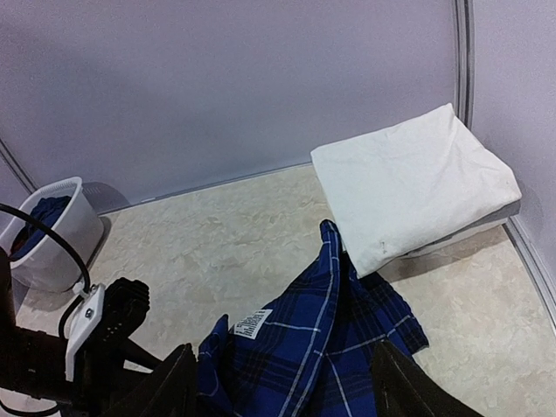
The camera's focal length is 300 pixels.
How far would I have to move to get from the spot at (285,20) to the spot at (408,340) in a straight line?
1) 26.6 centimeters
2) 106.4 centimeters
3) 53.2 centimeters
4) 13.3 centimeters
3
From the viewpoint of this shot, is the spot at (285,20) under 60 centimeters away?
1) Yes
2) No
1
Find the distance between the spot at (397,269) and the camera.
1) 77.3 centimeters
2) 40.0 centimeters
2
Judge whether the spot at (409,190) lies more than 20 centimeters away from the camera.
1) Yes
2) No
1
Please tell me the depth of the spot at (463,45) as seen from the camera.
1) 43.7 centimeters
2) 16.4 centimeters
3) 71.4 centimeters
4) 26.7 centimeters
1
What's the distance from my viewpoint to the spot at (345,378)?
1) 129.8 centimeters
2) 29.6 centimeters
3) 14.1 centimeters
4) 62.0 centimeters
2
